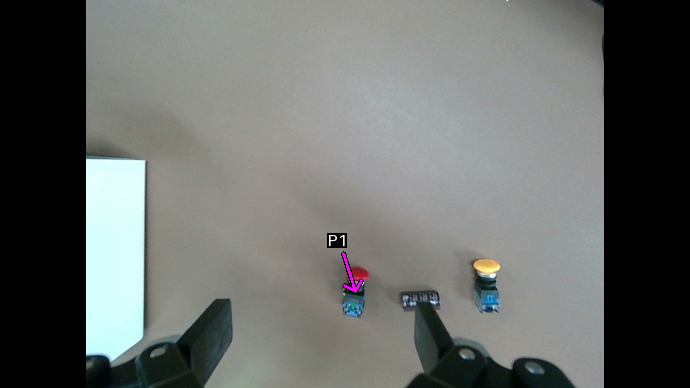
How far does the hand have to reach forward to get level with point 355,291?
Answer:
34.7 centimeters.
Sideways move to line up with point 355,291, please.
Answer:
Right by 2.9 centimeters.
